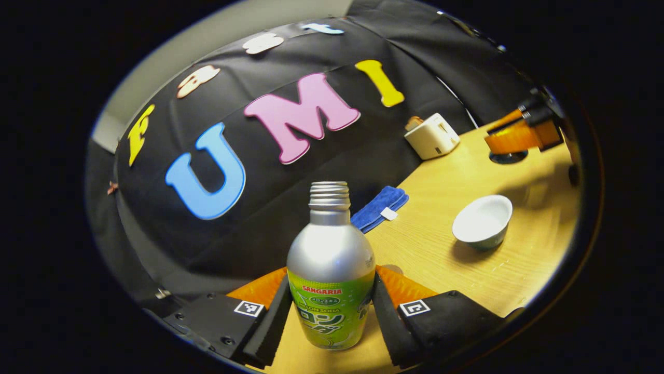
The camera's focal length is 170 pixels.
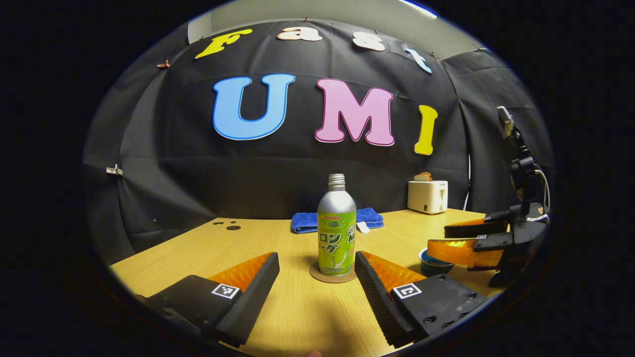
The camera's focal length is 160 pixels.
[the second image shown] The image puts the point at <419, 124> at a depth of 65.1 cm.
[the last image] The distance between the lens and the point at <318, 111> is 57.3 cm.
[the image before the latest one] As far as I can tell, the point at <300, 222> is 54.7 cm from the camera.
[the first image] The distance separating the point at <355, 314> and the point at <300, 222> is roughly 47.8 cm.
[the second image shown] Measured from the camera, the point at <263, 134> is 51.7 cm away.
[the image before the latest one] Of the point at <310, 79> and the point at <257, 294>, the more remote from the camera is the point at <310, 79>.
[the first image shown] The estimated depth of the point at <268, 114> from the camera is 48.9 cm.
